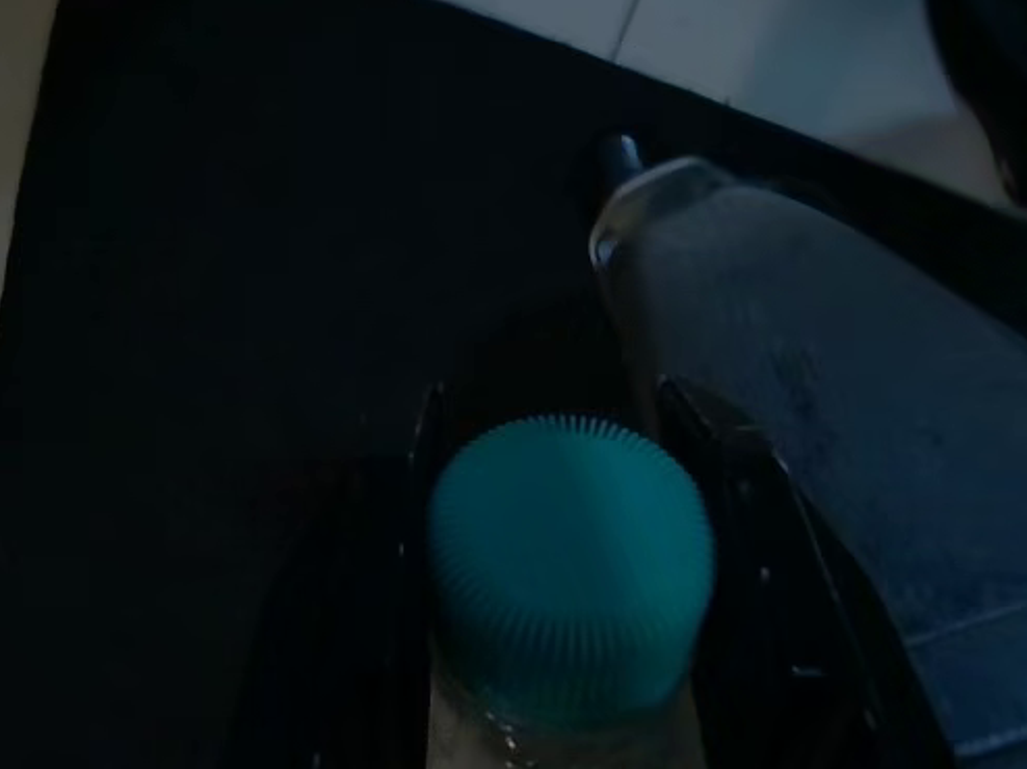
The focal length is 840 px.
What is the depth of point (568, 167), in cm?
61.0
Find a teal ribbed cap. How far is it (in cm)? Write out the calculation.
Pixel: (568, 531)
Edges: (570, 418), (570, 728)
Apparent size = 728 − 418 = 310 px
Real size ≈ 2.9 cm
Depth = focal length × real size / apparent size = 840 × 2.9 / 310 = 7.9 cm
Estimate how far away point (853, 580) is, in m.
0.07
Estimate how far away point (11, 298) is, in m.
0.67
